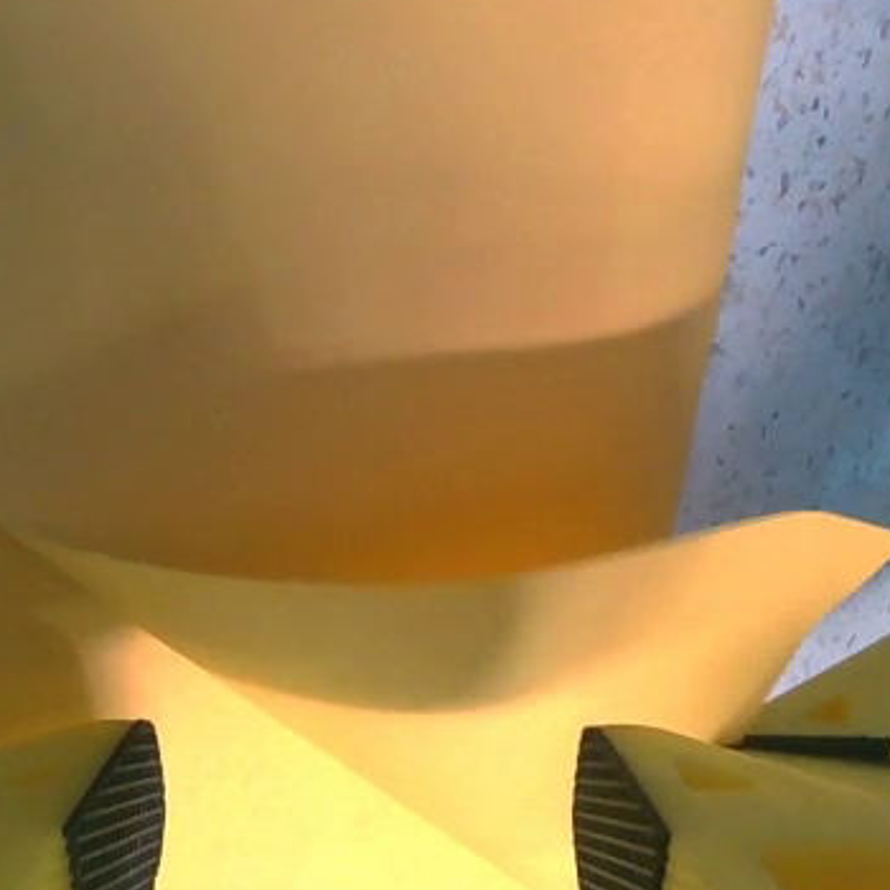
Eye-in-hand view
Please tell me how far I should go up or down in the tool frame to center on the paper @ <329, 184>.

49 millimetres up.

How far to the left or right of where the gripper is pointing is the paper @ <329, 184>?

4 millimetres left.

What's the camera depth reading for the paper @ <329, 184>?

About 92 millimetres.

